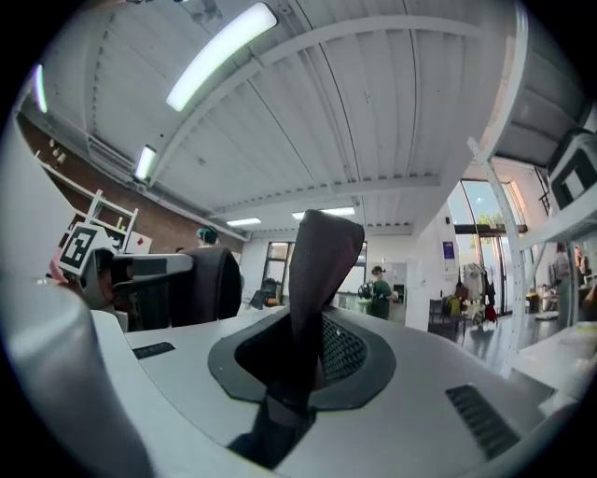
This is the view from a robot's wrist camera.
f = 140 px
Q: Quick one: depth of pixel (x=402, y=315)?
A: About 2.437 m from the camera.
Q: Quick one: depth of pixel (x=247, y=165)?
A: About 2.145 m from the camera.
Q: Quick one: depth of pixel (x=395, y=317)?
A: About 2.479 m from the camera.
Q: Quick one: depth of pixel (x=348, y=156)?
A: About 1.741 m from the camera.
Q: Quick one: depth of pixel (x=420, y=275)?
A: About 2.563 m from the camera.
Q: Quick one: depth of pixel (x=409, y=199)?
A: About 2.302 m from the camera.
